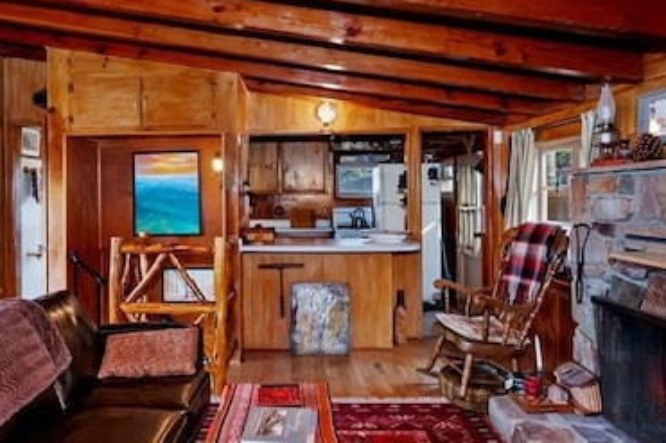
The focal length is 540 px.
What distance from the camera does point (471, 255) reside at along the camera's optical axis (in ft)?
22.3

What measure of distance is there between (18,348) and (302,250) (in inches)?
117

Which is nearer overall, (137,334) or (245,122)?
(137,334)

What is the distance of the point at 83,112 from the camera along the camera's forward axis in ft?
14.5

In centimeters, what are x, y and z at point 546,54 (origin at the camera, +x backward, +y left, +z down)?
(-310, -117, -93)

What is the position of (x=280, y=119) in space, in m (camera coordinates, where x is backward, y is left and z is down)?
(-5.46, 0.54, -1.04)

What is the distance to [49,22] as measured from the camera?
367cm

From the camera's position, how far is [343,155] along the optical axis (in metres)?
7.26

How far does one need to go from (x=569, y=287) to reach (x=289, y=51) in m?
2.53

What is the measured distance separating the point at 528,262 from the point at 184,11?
2832mm

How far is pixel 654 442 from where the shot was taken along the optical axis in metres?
2.64

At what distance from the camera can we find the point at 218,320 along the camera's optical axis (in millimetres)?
3949

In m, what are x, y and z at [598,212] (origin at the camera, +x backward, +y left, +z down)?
(-3.20, -1.48, -0.05)

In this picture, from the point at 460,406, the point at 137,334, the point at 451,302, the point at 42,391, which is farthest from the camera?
the point at 451,302

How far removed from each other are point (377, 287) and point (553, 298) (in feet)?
5.04

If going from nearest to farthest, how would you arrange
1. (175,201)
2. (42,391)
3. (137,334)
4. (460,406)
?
1. (42,391)
2. (137,334)
3. (460,406)
4. (175,201)

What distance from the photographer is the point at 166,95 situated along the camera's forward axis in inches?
175

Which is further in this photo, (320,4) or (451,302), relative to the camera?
(451,302)

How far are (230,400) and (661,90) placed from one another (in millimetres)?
2710

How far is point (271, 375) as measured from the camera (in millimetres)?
4277

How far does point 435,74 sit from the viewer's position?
379 centimetres

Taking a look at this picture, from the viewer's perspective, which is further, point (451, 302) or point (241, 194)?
point (451, 302)

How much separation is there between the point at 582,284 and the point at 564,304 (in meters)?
0.68
